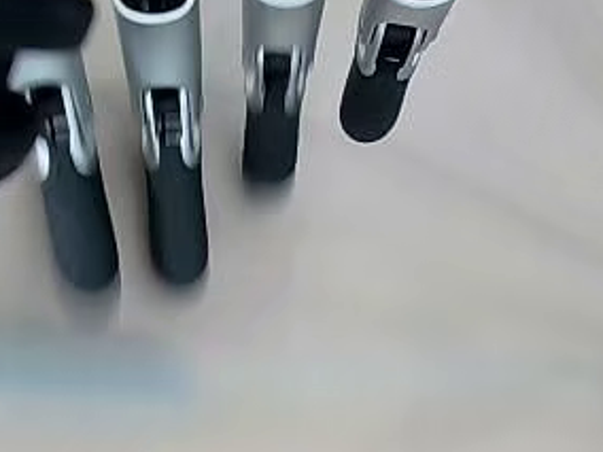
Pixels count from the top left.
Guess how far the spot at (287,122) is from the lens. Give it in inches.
8.9 inches
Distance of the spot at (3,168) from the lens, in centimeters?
6.3 centimeters
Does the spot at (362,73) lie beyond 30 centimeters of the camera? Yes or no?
no
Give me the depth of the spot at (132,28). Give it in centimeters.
14.6 centimeters
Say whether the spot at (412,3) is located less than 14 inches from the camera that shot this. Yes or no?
yes
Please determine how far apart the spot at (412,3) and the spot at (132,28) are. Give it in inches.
2.3 inches
